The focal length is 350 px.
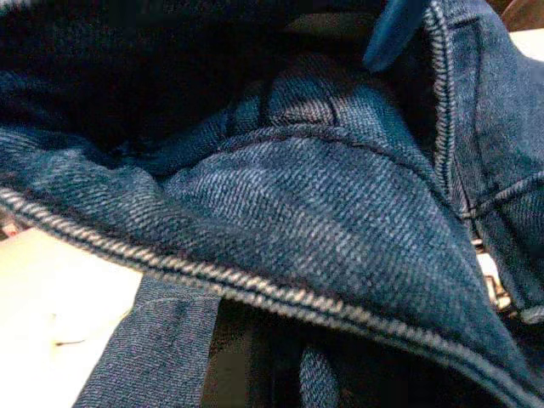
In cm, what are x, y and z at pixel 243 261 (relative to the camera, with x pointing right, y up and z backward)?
(-0.5, -0.9, -5.9)

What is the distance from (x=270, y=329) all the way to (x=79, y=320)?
35.2 centimetres

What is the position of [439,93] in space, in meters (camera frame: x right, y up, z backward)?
(0.032, 0.022, -0.066)

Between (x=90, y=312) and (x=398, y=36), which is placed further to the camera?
(x=90, y=312)

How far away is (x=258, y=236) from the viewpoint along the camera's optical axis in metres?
0.061

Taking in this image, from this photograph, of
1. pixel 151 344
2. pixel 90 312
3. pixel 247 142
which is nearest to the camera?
pixel 247 142

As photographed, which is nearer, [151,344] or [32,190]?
[32,190]

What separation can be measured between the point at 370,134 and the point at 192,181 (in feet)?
0.127

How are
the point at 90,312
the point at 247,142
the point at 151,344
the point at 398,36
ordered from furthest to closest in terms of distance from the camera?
the point at 90,312 → the point at 151,344 → the point at 247,142 → the point at 398,36

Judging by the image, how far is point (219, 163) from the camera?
74 mm

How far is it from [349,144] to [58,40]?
52 millimetres

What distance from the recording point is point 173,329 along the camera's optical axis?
11.2cm

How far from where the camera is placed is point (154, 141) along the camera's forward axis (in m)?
0.080

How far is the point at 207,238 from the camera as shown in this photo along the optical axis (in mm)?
62

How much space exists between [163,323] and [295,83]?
0.089 m

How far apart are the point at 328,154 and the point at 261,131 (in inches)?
0.76

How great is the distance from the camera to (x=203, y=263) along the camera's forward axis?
0.197 feet

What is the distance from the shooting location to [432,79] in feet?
0.217

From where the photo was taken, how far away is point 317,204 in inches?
2.43

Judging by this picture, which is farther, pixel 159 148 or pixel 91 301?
pixel 91 301

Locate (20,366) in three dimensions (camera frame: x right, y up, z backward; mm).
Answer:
(-247, -155, -338)

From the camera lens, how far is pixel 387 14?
0.053 m

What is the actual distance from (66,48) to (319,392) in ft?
0.239
